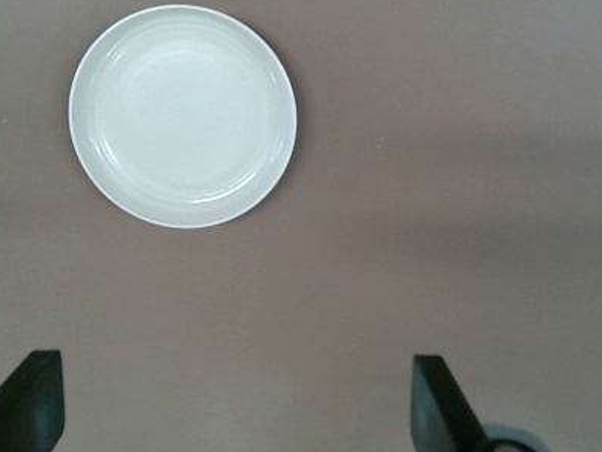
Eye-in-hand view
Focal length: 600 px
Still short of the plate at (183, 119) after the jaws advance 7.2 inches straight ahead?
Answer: Yes
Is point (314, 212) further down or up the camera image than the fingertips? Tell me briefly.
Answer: Point (314, 212) is further up in the camera image.
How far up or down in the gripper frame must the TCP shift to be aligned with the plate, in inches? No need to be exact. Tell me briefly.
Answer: A correction of 2 inches up.
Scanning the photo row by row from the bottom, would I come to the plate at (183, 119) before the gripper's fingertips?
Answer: No.
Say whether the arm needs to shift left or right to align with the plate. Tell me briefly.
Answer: Looks like left.
